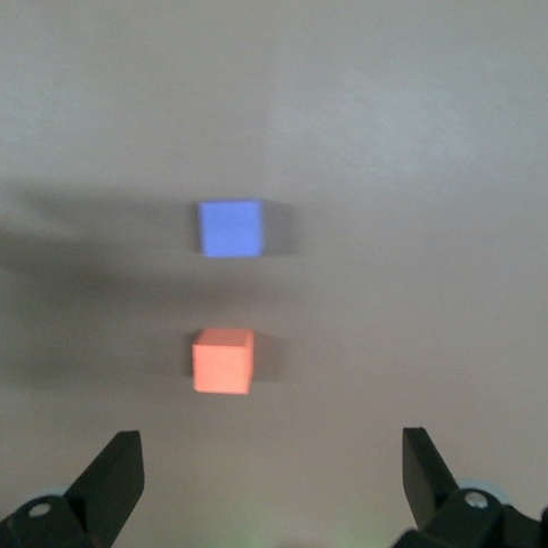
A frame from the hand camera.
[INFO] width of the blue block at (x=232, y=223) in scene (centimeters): 7.0
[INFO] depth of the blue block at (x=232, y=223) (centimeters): 48.4
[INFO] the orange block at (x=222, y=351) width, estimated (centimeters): 7.2
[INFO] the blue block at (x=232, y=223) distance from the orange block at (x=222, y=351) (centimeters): 15.7
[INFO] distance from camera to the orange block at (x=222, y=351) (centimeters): 53.2
